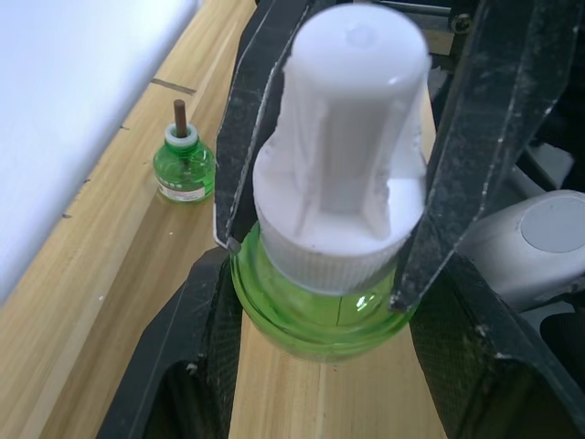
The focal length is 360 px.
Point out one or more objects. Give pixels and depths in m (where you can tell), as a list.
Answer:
- white cap (352, 137)
- green liquid bottle (320, 312): 0.071 m

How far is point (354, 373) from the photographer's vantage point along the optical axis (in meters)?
0.229

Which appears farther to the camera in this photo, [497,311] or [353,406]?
[353,406]

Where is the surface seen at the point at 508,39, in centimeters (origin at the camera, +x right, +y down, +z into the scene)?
(3.7, -3.1, 6.2)

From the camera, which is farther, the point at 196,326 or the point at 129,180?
the point at 129,180

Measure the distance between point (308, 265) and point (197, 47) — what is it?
0.451 meters

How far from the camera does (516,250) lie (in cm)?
35.0

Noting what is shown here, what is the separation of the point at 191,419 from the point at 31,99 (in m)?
0.282

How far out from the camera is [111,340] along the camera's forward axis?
8.76 inches

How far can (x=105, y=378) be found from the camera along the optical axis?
210 millimetres

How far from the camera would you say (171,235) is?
27.0cm

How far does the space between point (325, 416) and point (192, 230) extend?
0.157 metres

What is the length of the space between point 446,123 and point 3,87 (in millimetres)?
281

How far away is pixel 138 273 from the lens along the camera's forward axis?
0.821ft

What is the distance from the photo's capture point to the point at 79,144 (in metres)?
0.311

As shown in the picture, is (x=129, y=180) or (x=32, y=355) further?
(x=129, y=180)

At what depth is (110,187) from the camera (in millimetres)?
293

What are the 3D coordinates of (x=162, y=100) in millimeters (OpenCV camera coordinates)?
(-136, -121, 369)
